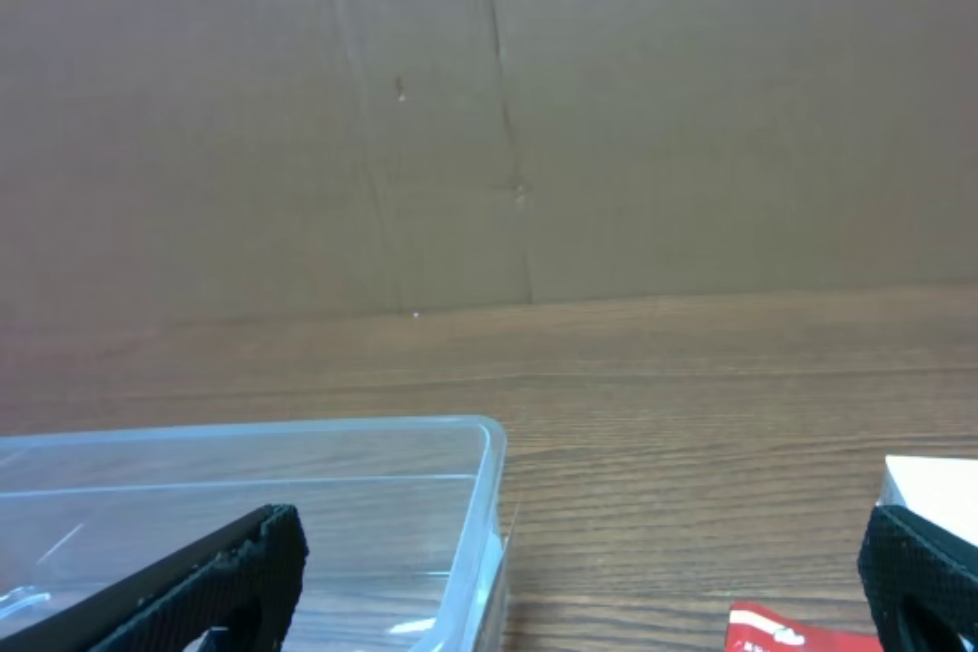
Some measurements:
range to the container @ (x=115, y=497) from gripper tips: 32 cm
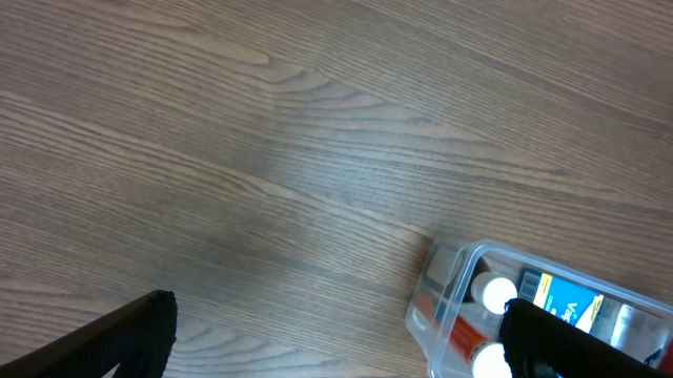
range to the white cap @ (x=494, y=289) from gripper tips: 22 cm
